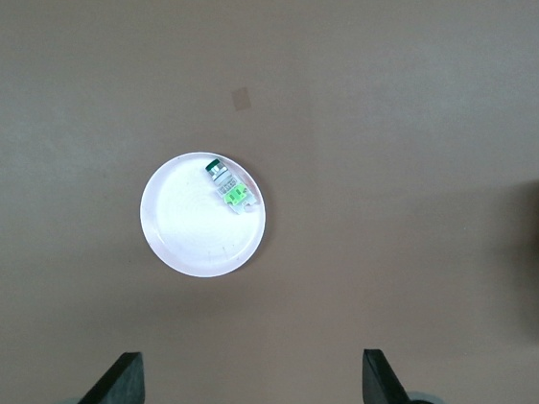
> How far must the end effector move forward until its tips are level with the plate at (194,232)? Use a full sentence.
The approach depth from the fingertips to the plate at (194,232) is about 40 cm.
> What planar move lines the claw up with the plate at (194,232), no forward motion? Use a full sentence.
To face the plate at (194,232) head-on, the hand should translate 12 cm to the left and 1 cm up.
